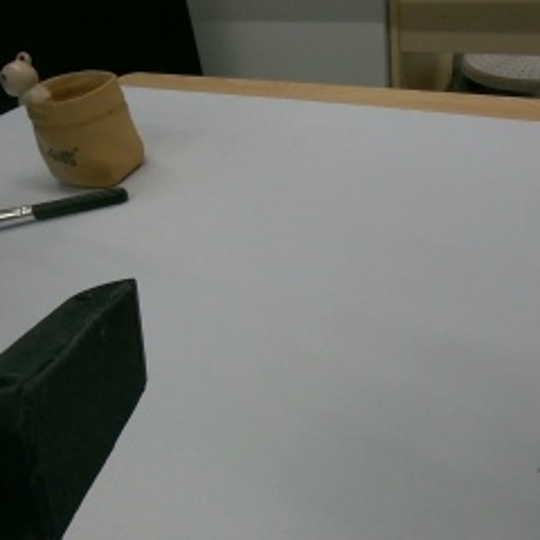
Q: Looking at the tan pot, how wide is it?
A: about 7.9 cm
